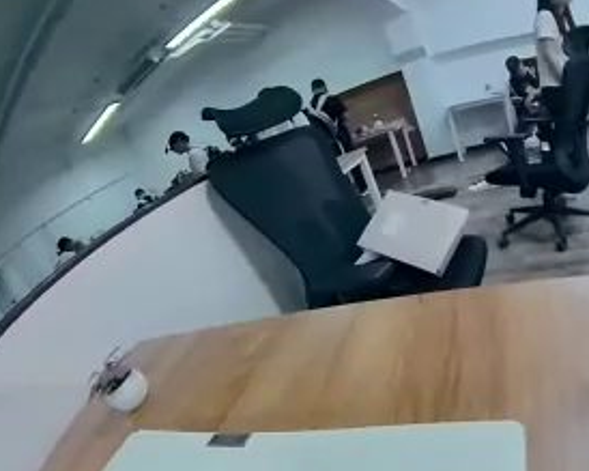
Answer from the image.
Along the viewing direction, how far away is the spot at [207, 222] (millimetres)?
around 1006 millimetres
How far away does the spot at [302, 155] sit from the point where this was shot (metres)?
around 1.260 metres
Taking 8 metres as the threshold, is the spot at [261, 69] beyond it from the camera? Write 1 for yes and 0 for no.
0
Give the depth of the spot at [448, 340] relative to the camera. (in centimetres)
around 25.3 centimetres
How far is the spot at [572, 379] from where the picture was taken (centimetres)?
around 14.9 centimetres
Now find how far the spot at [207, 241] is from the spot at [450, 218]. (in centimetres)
around 73.5 centimetres
